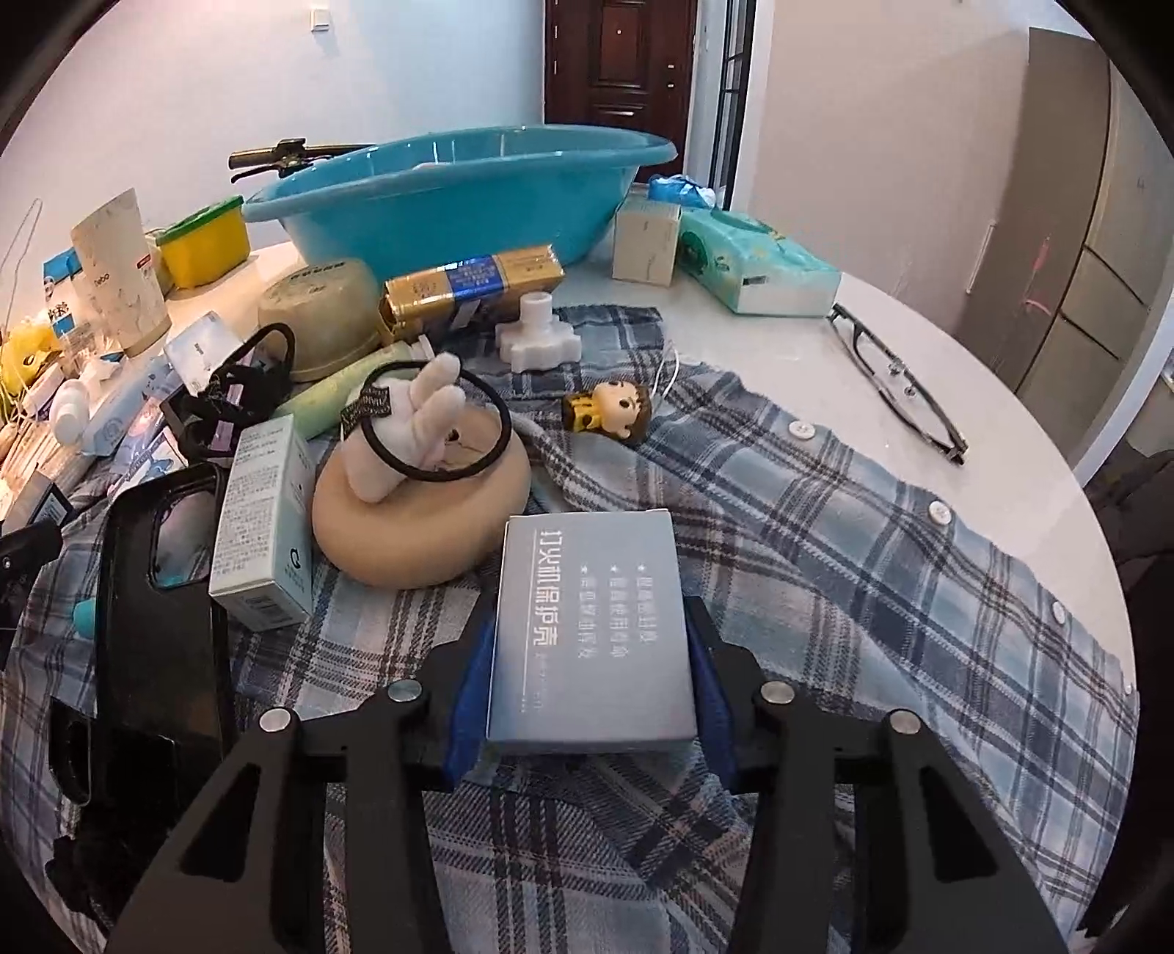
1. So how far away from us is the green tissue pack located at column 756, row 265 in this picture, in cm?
Depth: 23.8 cm.
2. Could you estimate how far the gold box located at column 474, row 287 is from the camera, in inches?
7.1 in or so.
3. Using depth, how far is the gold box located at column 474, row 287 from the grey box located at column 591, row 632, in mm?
About 153 mm.
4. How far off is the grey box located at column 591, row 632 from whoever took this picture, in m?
0.103 m, roughly.
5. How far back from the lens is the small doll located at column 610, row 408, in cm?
16.8 cm or so.
